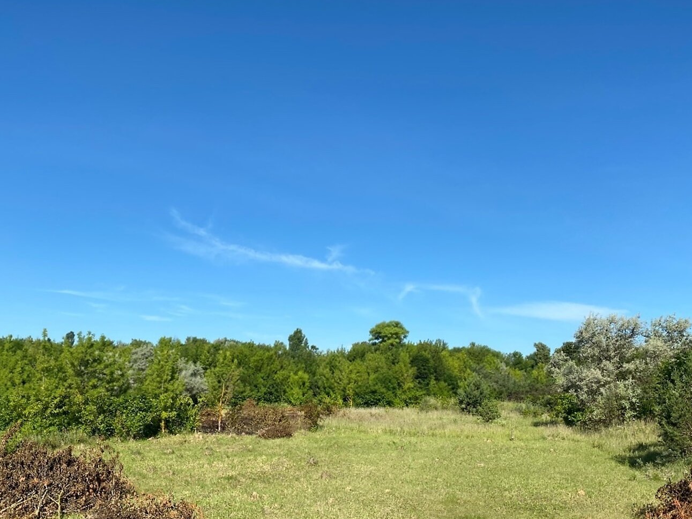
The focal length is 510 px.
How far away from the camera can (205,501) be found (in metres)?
12.9

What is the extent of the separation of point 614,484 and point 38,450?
16.1 m

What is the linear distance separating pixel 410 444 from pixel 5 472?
18.6 meters

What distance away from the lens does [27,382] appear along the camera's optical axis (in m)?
30.0

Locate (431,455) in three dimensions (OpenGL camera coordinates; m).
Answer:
(3.67, -8.50, -22.02)

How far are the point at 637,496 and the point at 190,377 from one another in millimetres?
34574

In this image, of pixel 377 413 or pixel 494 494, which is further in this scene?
pixel 377 413

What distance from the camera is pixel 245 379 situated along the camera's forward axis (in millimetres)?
49387

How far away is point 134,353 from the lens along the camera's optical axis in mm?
45045

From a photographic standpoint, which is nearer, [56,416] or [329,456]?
[329,456]

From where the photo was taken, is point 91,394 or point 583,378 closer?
point 91,394

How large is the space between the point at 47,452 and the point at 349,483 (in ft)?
27.8

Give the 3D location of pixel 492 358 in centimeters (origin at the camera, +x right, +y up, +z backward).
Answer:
(2198, -1507, -7790)

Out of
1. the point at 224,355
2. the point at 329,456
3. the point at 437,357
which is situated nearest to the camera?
the point at 329,456

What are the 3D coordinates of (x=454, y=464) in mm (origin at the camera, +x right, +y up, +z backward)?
(4143, -7904, -19596)

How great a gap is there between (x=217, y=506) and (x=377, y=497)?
4.31m

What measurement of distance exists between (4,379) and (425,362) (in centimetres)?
3956

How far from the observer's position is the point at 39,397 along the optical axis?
24.7 meters

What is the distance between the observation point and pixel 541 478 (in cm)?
1677

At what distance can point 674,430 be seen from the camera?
679 inches

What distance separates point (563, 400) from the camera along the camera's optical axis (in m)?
34.3

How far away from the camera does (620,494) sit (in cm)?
1423

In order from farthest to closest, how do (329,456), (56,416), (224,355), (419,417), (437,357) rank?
(437,357)
(224,355)
(419,417)
(56,416)
(329,456)
